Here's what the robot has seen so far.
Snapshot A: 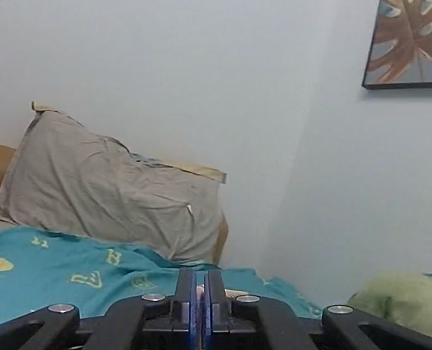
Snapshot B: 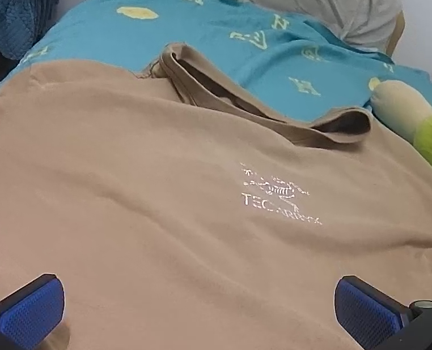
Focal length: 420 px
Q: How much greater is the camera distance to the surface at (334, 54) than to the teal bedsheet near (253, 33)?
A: 0.5ft
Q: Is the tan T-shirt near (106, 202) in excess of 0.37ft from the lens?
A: yes
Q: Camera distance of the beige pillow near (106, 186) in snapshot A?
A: 3.9ft
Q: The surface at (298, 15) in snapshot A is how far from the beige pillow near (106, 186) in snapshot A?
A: 3.5ft
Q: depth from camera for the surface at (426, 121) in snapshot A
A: 3.8ft
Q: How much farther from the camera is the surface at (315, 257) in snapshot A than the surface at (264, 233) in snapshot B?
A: 3.8ft
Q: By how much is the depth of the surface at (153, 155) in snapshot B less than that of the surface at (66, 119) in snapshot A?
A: 3.0ft
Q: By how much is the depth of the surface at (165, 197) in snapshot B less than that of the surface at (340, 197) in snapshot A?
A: 3.8ft
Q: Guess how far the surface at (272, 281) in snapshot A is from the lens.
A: 4.7ft
